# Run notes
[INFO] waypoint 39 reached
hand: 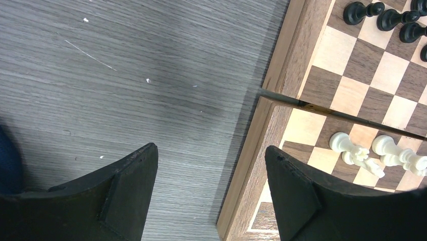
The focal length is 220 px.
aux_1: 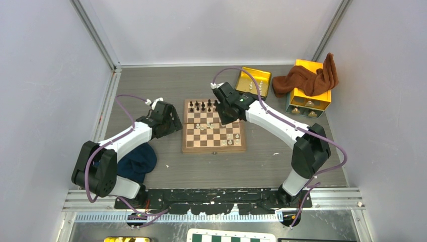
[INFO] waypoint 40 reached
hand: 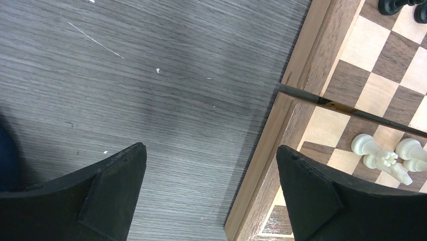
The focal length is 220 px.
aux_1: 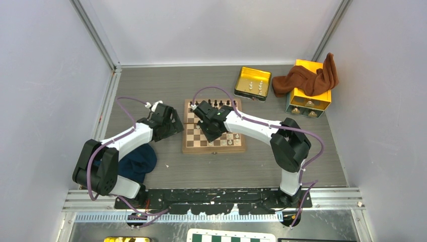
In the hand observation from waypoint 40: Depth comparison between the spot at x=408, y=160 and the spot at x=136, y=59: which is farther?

the spot at x=408, y=160

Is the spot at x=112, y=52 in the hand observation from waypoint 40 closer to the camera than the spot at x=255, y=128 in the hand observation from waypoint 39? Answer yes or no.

yes

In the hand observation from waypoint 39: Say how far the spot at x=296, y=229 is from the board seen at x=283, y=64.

~116 millimetres

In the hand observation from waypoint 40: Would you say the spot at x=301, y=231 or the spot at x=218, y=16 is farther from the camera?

the spot at x=218, y=16

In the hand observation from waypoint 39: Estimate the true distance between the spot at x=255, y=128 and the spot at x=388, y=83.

~122 millimetres

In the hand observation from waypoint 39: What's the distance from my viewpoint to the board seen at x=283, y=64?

~164 millimetres

